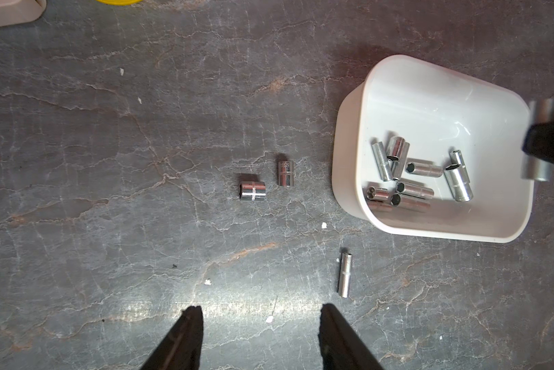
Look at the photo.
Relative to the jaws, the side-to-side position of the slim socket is 10.1cm to the right.
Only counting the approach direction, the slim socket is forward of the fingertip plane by 13.9cm.
